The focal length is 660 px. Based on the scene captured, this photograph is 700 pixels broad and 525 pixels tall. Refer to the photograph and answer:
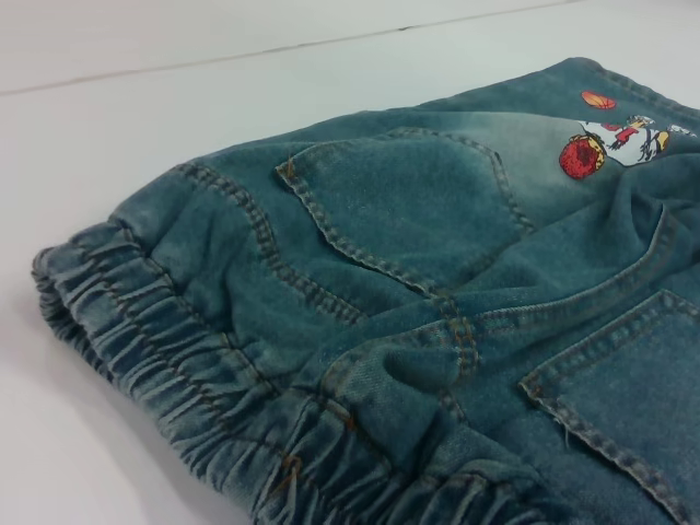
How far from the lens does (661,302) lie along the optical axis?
30.9 centimetres

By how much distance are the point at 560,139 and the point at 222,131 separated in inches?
8.00

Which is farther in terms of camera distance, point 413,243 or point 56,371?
point 413,243

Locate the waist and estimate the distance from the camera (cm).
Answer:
[219, 394], 22.7 cm

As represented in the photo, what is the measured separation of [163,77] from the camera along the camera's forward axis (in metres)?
0.446

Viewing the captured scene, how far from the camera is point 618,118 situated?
47.7cm

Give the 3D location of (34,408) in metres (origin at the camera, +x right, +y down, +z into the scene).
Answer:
(-0.107, 0.050, 0.235)

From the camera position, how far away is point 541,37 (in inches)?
24.92

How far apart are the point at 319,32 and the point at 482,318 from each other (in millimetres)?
367

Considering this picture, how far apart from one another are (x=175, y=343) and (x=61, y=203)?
0.130m

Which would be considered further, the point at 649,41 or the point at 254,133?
the point at 649,41

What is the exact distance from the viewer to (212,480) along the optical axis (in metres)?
0.212

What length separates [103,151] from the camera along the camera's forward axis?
36.7cm

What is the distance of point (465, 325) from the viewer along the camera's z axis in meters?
0.250

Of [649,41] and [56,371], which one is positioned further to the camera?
[649,41]

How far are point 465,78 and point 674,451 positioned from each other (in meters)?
0.354

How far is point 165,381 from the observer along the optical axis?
0.229 metres

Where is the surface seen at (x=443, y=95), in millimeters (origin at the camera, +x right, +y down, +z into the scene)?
(75, -127, 497)
